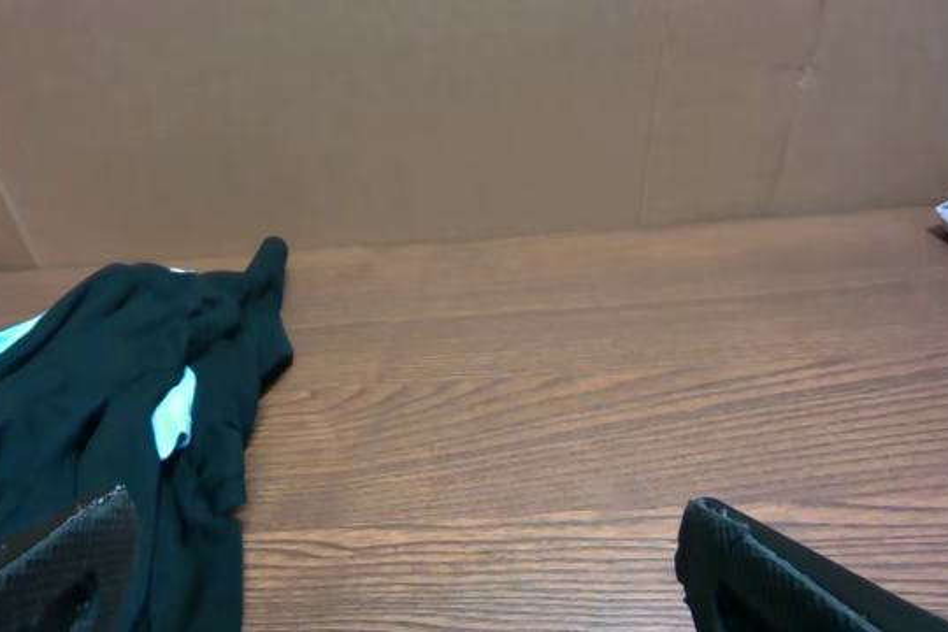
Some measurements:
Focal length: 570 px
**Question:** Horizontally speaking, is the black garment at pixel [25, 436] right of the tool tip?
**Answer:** No.

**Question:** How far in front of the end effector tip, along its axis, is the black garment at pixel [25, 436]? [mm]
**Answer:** 183

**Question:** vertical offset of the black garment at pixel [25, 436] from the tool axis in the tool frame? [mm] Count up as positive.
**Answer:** -126

